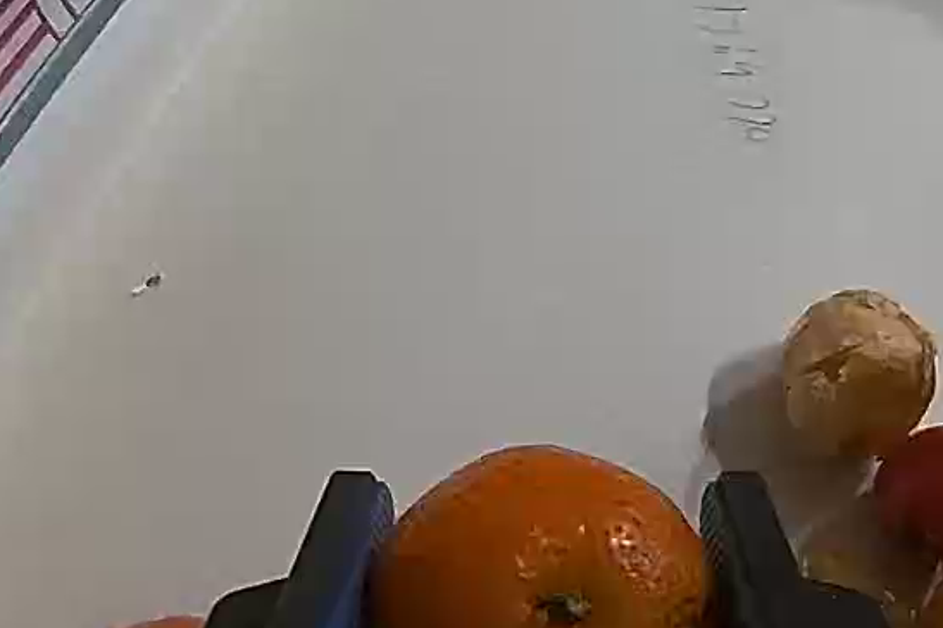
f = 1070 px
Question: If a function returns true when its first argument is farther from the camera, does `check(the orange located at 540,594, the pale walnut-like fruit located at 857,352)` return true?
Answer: no

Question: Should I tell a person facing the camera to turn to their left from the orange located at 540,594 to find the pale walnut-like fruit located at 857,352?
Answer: yes

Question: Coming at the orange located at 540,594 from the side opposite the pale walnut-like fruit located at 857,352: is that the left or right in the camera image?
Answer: left

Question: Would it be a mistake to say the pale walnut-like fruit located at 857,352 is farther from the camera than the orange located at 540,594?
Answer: no

